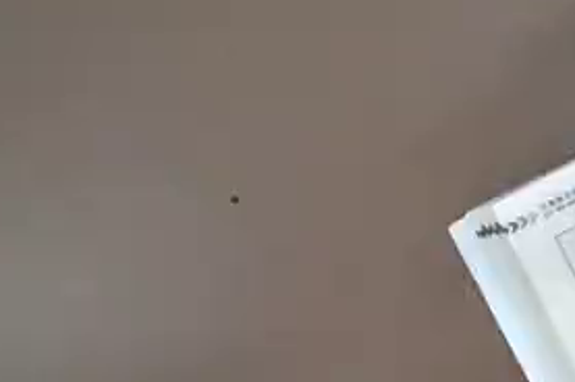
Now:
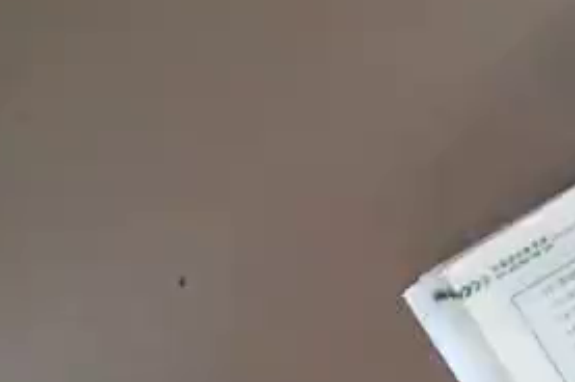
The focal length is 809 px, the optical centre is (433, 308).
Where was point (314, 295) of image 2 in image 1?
[363, 220]
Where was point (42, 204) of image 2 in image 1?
[108, 108]
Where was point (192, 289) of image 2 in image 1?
[245, 203]
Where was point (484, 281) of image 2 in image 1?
[531, 218]
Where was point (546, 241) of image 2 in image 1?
out of view
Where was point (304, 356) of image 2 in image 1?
[348, 277]
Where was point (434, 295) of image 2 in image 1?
[479, 231]
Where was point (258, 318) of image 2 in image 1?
[307, 237]
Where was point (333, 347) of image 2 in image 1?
[376, 272]
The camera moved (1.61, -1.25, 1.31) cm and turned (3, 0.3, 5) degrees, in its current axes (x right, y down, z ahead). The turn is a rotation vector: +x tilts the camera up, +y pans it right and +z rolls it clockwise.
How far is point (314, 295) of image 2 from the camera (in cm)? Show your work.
Match in image 1: (363, 220)
Lens distortion: small
Without the rotation = (363, 220) rotated by (-3, -0.3, -5) degrees = (353, 269)
Disparity in x = 353 - 314 = 39 px
Pixels from centre = 353 - 433 = -80 px
Depth = (focal length · move right - pixels from centre · move ahead) / disparity = (809 · 1.61 - (-80) · 1.31) / 39 = (1302.49 - (-104.8)) / 39 = 1407.29 / 39 = 36.1 cm
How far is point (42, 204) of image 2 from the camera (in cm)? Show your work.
Match in image 1: (108, 108)
Lens distortion: small
Without the rotation = (108, 108) rotated by (-3, -0.3, -5) degrees = (92, 181)
Disparity in x = 92 - 42 = 50 px
Pixels from centre = 92 - 433 = -341 px
Depth = (focal length · move right - pixels from centre · move ahead) / disparity = (809 · 1.61 - (-341) · 1.31) / 50 = (1302.49 - (-446.71)) / 50 = 1749.2 / 50 = 35.0 cm
